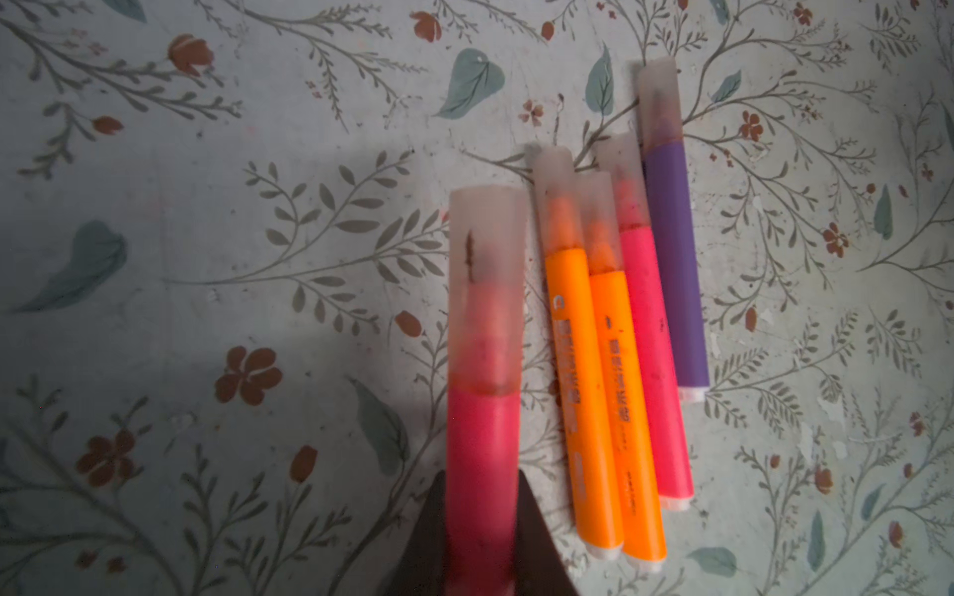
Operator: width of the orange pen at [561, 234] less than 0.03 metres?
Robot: yes
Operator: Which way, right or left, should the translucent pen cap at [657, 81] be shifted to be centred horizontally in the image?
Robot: left
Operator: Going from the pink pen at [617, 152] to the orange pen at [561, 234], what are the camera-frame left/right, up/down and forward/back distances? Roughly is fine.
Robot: left 0.03 metres, then down 0.03 metres, then back 0.01 metres
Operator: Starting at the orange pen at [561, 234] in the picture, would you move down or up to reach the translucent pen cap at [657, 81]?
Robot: up
